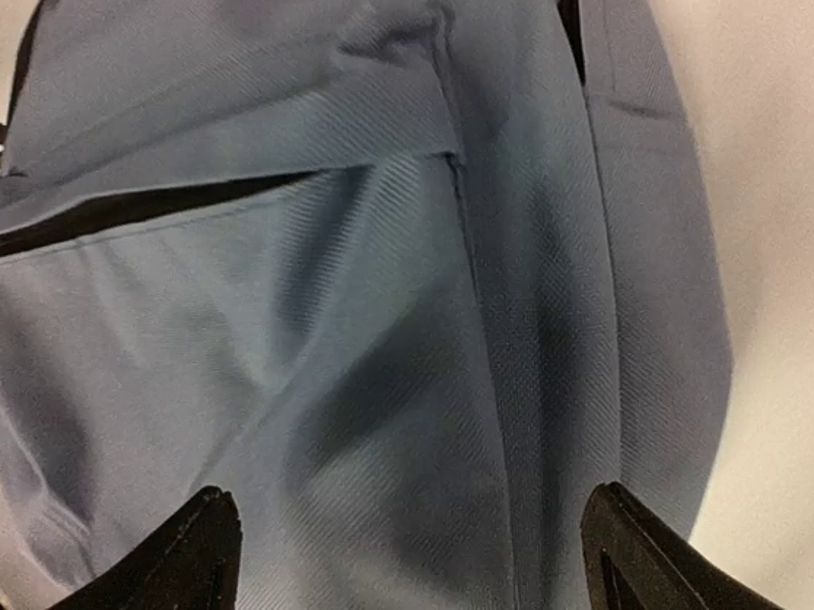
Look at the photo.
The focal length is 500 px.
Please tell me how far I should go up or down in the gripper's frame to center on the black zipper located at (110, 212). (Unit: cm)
up: 3.3 centimeters
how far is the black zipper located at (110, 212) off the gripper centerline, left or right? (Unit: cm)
left: 11.1 centimeters
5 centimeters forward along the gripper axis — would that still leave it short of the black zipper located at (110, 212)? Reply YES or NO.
YES
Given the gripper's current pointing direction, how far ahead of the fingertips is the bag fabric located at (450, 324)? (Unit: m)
0.057 meters
